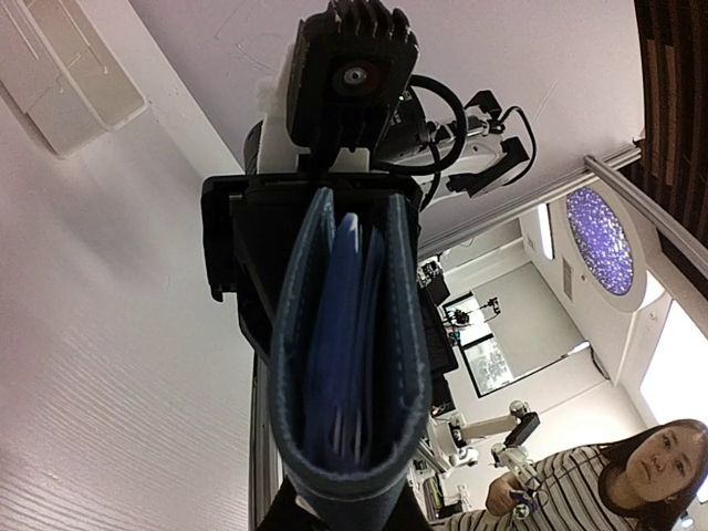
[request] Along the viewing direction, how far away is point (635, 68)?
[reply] 25.5 inches
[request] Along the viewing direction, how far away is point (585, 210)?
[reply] 119.1 inches
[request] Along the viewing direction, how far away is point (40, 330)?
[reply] 7.5 inches
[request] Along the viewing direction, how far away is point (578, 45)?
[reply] 24.4 inches
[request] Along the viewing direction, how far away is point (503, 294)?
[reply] 228.7 inches
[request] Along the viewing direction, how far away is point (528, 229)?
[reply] 210.5 inches
